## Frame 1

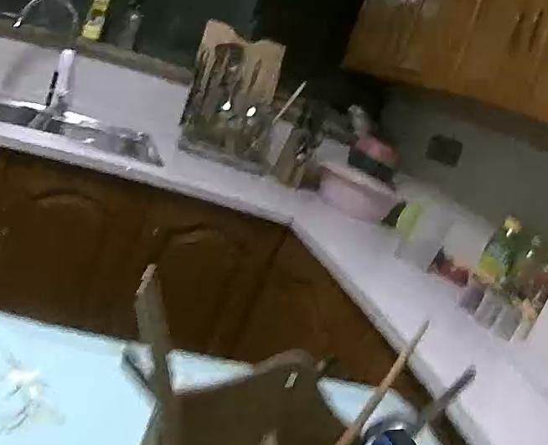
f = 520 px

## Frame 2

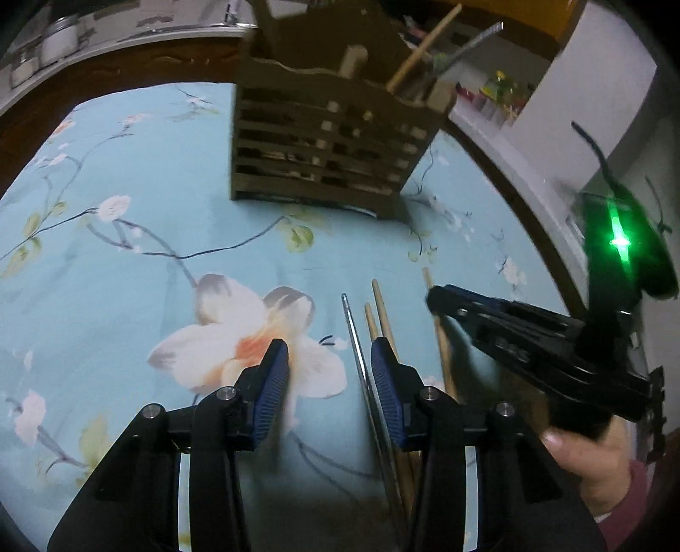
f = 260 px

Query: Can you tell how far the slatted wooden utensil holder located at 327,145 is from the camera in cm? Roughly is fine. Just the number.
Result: 17
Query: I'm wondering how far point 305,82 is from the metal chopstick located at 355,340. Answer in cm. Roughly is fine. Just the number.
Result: 17
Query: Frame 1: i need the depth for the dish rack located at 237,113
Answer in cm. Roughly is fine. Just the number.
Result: 158
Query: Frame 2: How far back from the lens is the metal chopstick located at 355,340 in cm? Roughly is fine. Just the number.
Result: 16
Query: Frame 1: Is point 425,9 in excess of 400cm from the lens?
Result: No.
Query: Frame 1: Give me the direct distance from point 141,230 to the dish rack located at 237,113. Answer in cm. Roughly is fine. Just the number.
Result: 54
